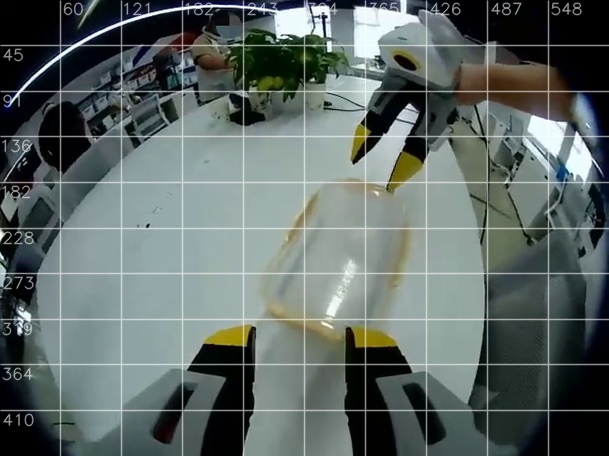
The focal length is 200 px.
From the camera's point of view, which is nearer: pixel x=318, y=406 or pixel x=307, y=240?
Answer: Pixel x=318, y=406
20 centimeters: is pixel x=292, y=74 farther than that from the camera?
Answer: Yes
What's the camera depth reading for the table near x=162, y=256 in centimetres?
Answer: 26.5 centimeters
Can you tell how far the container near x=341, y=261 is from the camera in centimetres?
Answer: 25.2 centimeters
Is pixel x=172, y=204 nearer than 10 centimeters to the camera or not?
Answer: No
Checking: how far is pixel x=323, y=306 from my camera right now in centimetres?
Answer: 21.8 centimeters
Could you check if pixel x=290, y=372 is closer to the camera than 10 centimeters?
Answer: No
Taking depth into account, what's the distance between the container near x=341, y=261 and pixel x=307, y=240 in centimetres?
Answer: 5.4 centimeters
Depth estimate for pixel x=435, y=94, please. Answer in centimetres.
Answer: 13.0 centimeters
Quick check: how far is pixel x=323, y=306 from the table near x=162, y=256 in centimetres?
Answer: 25.4 centimeters
